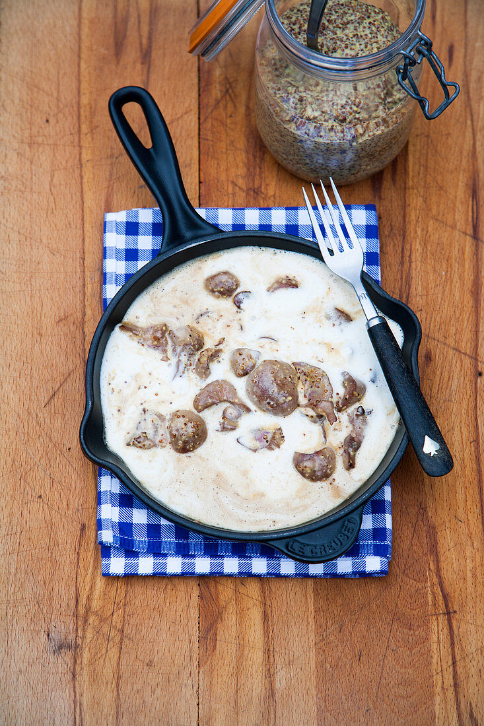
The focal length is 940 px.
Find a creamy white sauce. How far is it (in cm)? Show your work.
Location: (221, 456)
Opposite edges: (206, 523), (288, 253)
Apparent size = √((288 - 206)² + (523 - 253)²) = 282 px
Physical size ≈ 18.0 cm
Depth = focal length × physical size / apparent size = 940 × 18.0 / 282 = 60.0 cm
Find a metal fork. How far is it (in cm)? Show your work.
Location: (381, 336)
Opposite edges: (311, 184), (442, 474)
Apparent size = √((442 - 311)² + (474 - 184)²) = 318 px
Physical size ≈ 19.3 cm
Depth = focal length × physical size / apparent size = 940 × 19.3 / 318 = 57.1 cm
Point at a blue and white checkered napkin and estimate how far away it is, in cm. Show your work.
Location: (181, 545)
Opposite edges: (208, 211), (222, 574)
Apparent size = √((222 - 208)² + (574 - 211)²) = 363 px
Physical size ≈ 24.1 cm
Depth = focal length × physical size / apparent size = 940 × 24.1 / 363 = 62.4 cm
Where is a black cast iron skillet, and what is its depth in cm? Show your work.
Location: (185, 249)
Opposite edges: (113, 97), (319, 558)
Apparent size = √((319 - 113)² + (558 - 97)²) = 505 px
Physical size ≈ 32.4 cm
Depth = focal length × physical size / apparent size = 940 × 32.4 / 505 = 60.3 cm
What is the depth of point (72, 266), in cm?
66.3
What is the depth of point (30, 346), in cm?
65.4
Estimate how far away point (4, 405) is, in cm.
64.8
